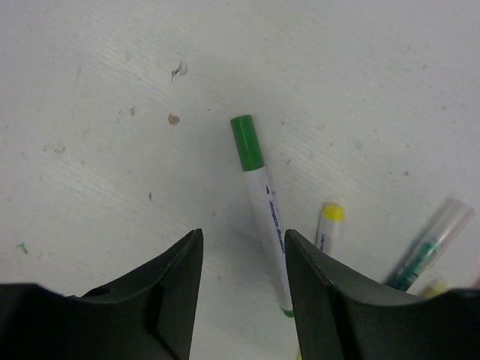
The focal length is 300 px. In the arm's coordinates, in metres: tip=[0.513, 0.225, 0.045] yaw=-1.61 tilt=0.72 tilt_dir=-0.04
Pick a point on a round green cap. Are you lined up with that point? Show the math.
Round green cap: pixel (249, 150)
Going straight down, the gripper lands at: (244, 207)
Offset right in the image ≈ 0.004 m
Offset up in the image ≈ 0.034 m
Image right, in the arm's axes = (cos(yaw), sin(yaw)) = (cos(-1.61), sin(-1.61)) = (-0.039, -0.999)
Image up, in the arm's axes = (-sin(yaw), cos(yaw)) = (0.999, -0.039)
Move = offset right × image right + offset up × image up = 0.004 × (-0.039, -0.999) + 0.034 × (0.999, -0.039) = (0.034, -0.005) m
Goal = tip + move = (0.513, 0.225) + (0.034, -0.005) = (0.547, 0.220) m
Distance to move = √(0.034² + (-0.005)²) = 0.034 m
Lined up (within 0.02 m)? 0.034 ≥ 0.02, so no
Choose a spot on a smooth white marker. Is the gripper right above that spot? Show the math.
Smooth white marker: pixel (262, 200)
Going straight down, the gripper lands at: (244, 207)
Offset right in the image ≈ 0.011 m
Offset up in the image ≈ 0.005 m
Image right, in the arm's axes = (cos(yaw), sin(yaw)) = (cos(-1.61), sin(-1.61)) = (-0.039, -0.999)
Image up, in the arm's axes = (-sin(yaw), cos(yaw)) = (0.999, -0.039)
Move = offset right × image right + offset up × image up = 0.011 × (-0.039, -0.999) + 0.005 × (0.999, -0.039) = (0.005, -0.011) m
Goal = tip + move = (0.513, 0.225) + (0.005, -0.011) = (0.518, 0.214) m
Distance to move = √(0.005² + (-0.011)²) = 0.012 m
Lined up (within 0.02 m)? 0.012 < 0.02, so yes
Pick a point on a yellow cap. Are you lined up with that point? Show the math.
Yellow cap: pixel (332, 211)
Going straight down, the gripper lands at: (244, 207)
Offset right in the image ≈ 0.052 m
Offset up in the image ≈ -0.001 m
Image right, in the arm's axes = (cos(yaw), sin(yaw)) = (cos(-1.61), sin(-1.61)) = (-0.039, -0.999)
Image up, in the arm's axes = (-sin(yaw), cos(yaw)) = (0.999, -0.039)
Move = offset right × image right + offset up × image up = 0.052 × (-0.039, -0.999) + (-0.001) × (0.999, -0.039) = (-0.003, -0.052) m
Goal = tip + move = (0.513, 0.225) + (-0.003, -0.052) = (0.510, 0.173) m
Distance to move = √((-0.003)² + (-0.052)²) = 0.052 m
Lined up (within 0.02 m)? 0.052 ≥ 0.02, so no
